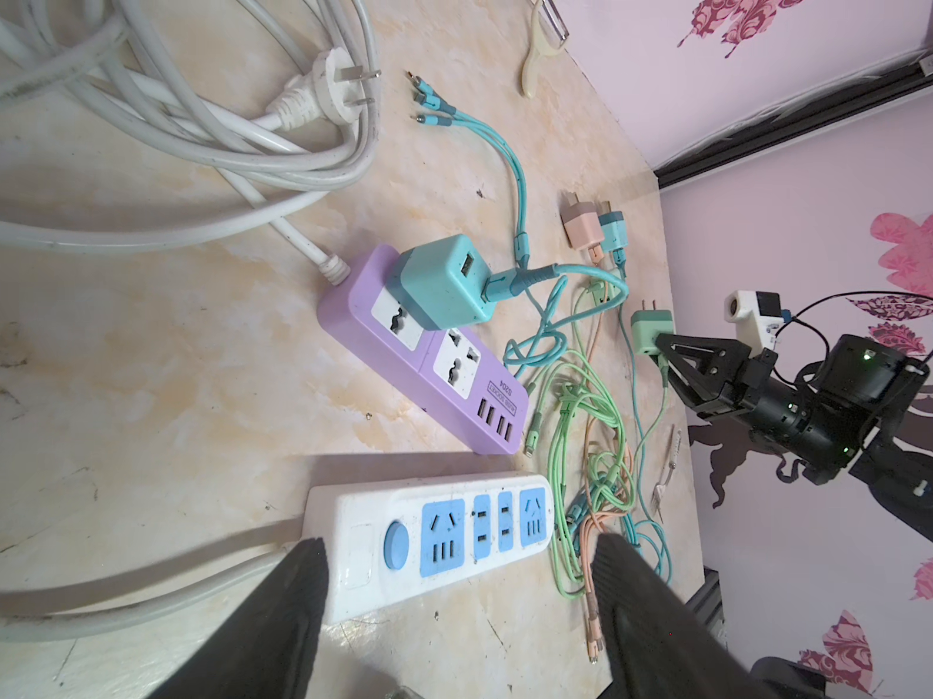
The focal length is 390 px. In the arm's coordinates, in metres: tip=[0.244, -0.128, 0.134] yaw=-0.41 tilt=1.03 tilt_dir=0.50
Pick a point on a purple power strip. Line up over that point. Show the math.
Purple power strip: pixel (430, 371)
Where the gripper would land: (255, 513)
Offset right in the picture ≈ 0.077 m
Offset up in the picture ≈ 0.068 m
Picture right, in the arm's axes = (cos(yaw), sin(yaw)) = (cos(-0.41), sin(-0.41)) = (0.917, -0.399)
Picture up, in the arm's axes = (-sin(yaw), cos(yaw)) = (0.399, 0.917)
Move = offset right * picture right + offset up * picture up = 0.077 * (0.917, -0.399) + 0.068 * (0.399, 0.917) = (0.098, 0.032) m
Target = tip + move = (0.244, -0.128) + (0.098, 0.032) = (0.342, -0.096) m
Distance to move = sqrt(0.098^2 + 0.032^2) = 0.103 m
Already lined up (within 0.02 m)? 0.103 >= 0.02, so no
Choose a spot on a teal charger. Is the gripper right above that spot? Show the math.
Teal charger: pixel (442, 273)
Where the gripper would land: (255, 513)
Offset right in the picture ≈ 0.044 m
Offset up in the picture ≈ 0.101 m
Picture right, in the arm's axes = (cos(yaw), sin(yaw)) = (cos(-0.41), sin(-0.41)) = (0.917, -0.399)
Picture up, in the arm's axes = (-sin(yaw), cos(yaw)) = (0.399, 0.917)
Move = offset right * picture right + offset up * picture up = 0.044 * (0.917, -0.399) + 0.101 * (0.399, 0.917) = (0.081, 0.075) m
Target = tip + move = (0.244, -0.128) + (0.081, 0.075) = (0.325, -0.053) m
Distance to move = sqrt(0.081^2 + 0.075^2) = 0.110 m
Lined up (within 0.02 m)? 0.110 >= 0.02, so no
